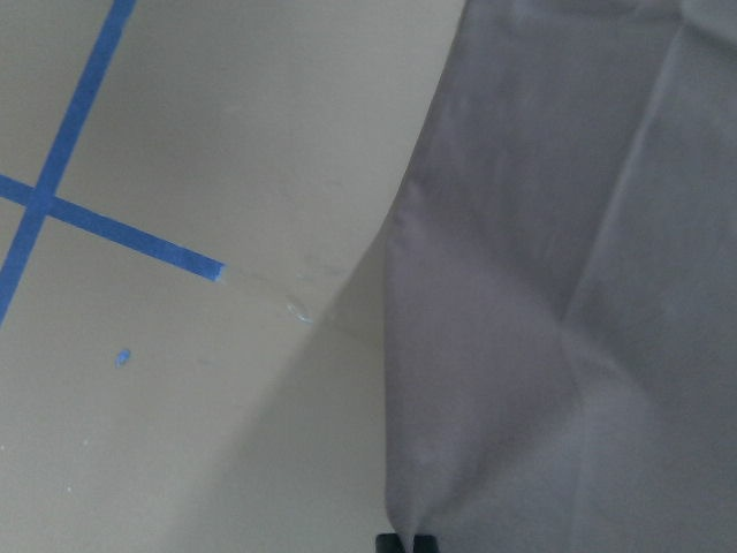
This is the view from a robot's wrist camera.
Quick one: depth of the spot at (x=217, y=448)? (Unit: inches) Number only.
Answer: 10.5
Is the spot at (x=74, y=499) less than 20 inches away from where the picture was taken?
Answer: Yes.
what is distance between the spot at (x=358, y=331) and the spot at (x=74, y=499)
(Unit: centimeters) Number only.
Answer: 16.3
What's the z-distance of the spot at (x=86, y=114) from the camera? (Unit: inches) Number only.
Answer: 10.2
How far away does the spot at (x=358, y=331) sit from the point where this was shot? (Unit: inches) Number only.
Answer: 10.6
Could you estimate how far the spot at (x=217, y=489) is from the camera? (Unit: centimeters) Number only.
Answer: 26.8
